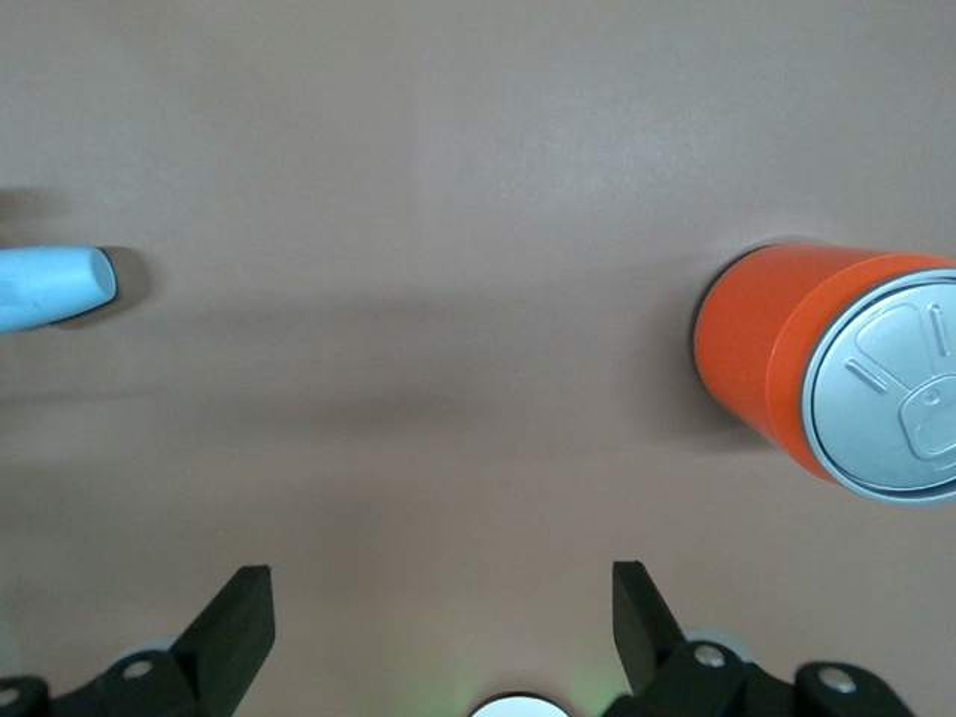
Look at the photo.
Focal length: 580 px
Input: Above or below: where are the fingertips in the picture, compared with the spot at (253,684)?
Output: above
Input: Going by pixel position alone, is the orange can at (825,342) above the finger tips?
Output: yes
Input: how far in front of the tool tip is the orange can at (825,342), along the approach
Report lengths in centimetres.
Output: 21.9
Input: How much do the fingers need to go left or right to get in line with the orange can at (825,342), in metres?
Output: right by 0.239
